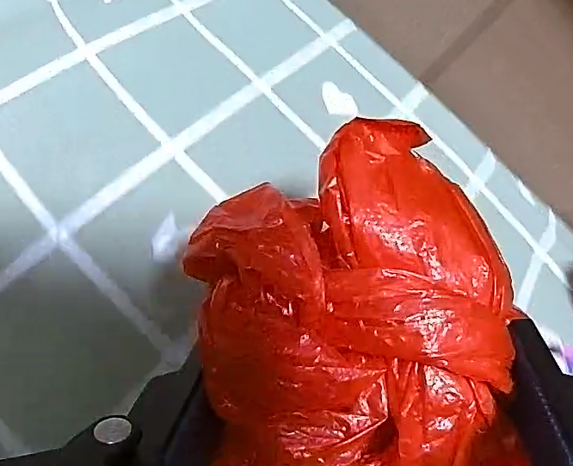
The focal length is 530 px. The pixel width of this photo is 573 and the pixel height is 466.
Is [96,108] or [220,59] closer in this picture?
[96,108]

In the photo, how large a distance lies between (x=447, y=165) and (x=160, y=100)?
0.12 meters

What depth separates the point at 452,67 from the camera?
229 mm

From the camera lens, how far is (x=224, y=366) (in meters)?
0.09

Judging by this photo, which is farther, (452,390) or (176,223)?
(176,223)

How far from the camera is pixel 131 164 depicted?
5.82 inches

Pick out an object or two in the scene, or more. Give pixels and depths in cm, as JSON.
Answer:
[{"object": "crumpled red plastic bag", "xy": [359, 379], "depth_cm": 8.8}]

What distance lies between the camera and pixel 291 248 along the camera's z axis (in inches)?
3.73

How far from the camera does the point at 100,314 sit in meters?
0.12

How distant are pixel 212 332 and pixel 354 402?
0.092 ft

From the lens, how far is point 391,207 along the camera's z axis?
99 mm

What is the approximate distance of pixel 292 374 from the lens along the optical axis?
8.8cm

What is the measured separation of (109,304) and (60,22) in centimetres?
9.5

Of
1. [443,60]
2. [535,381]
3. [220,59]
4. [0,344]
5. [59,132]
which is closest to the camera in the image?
[535,381]

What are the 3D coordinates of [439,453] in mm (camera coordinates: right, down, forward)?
(26, 40, 86)

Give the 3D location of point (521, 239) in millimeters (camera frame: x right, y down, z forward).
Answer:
(102, 4, 214)

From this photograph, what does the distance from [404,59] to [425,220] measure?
16.2cm

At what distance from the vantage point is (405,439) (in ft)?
0.28
